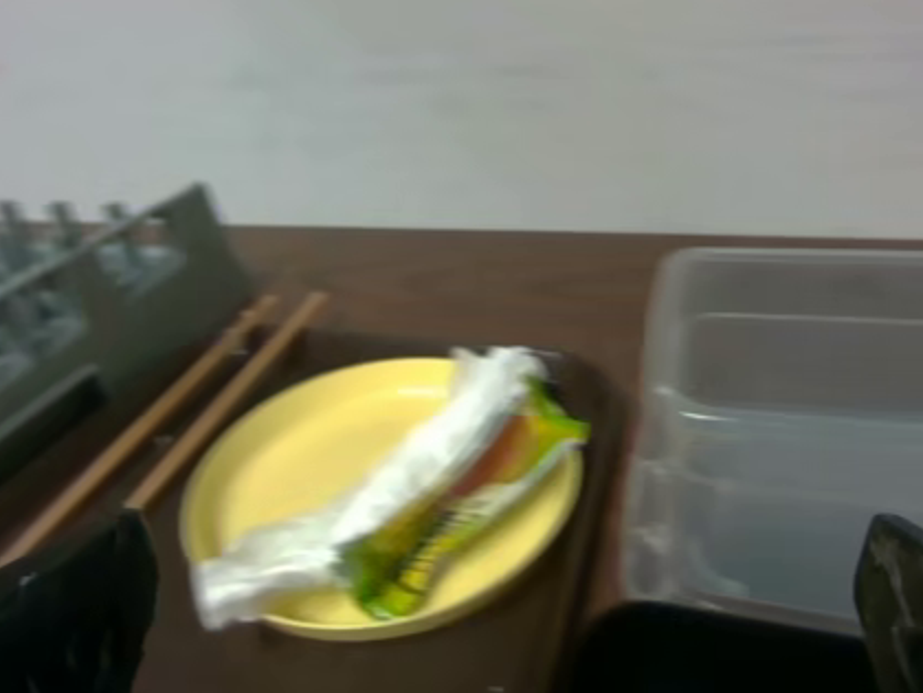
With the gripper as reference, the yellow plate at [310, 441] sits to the left.
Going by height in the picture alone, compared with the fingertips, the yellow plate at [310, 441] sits higher.
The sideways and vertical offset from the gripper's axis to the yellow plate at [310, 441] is 104 millimetres left and 154 millimetres down.
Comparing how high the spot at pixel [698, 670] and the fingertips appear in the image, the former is lower.
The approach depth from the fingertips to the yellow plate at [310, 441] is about 255 millimetres.
